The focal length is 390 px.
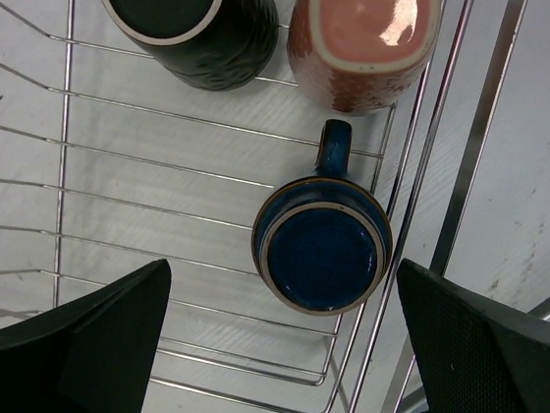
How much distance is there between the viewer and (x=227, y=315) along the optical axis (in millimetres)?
283

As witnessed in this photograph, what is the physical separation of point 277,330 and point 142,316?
176 millimetres

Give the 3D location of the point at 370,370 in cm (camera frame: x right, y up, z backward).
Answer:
(7.1, -12.2, -28.2)

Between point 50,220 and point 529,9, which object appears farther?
point 50,220

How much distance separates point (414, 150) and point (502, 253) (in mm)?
92

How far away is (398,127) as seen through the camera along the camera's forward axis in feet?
0.788

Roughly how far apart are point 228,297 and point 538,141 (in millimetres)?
229

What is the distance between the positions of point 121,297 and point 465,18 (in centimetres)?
16.4

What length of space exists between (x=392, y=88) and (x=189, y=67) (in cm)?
8.7

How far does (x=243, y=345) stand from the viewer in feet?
0.945

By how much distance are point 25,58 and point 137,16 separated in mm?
165

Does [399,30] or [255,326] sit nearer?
[399,30]

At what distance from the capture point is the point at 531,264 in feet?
0.822

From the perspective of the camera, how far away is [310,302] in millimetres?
160

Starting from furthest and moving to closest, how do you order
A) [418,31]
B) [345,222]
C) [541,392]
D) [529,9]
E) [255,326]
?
[255,326]
[529,9]
[345,222]
[418,31]
[541,392]

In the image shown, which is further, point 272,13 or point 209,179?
point 209,179

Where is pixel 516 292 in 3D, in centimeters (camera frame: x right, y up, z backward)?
(16.5, -5.9, -25.6)

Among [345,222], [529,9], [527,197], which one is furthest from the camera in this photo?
[527,197]

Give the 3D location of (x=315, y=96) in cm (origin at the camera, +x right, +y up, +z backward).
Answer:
(2.0, 5.2, -18.5)

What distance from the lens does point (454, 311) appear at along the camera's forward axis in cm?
9.7

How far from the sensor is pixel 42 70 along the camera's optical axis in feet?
0.852

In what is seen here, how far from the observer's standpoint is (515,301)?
0.257m

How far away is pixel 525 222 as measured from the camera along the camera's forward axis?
24.5 centimetres
